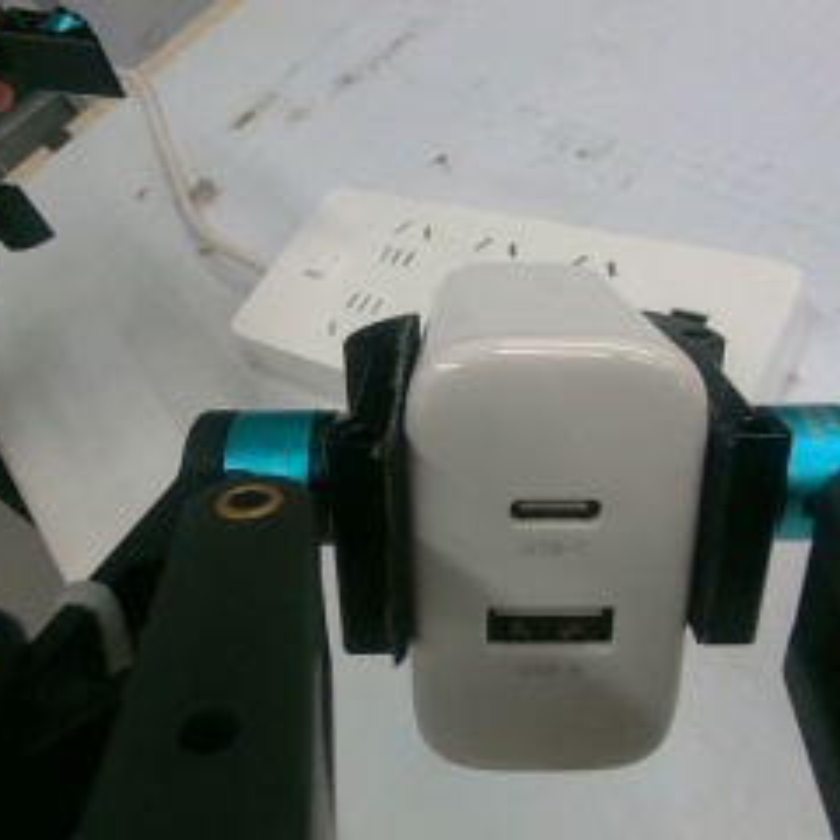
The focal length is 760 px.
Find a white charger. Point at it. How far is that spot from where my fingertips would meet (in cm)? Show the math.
Where the fingertips would meet: pixel (524, 463), depth ≈ 11.2 cm
White charger: pixel (554, 411), depth ≈ 7.9 cm
Forward = object depth - fingertip depth = 7.9 - 11.2 = -3.3 cm
Right of the fingertips ≈ 0.1 cm
Down from the fingertips ≈ -0.7 cm
Distance = √(forward² + right² + down²) = √((-3.3)² + 0.1² + (-0.7)²) = 3.4 cm
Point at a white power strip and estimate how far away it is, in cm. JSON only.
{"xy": [355, 274], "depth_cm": 31.4}
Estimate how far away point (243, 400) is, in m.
0.34
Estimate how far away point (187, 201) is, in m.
0.44
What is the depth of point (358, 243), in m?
0.32
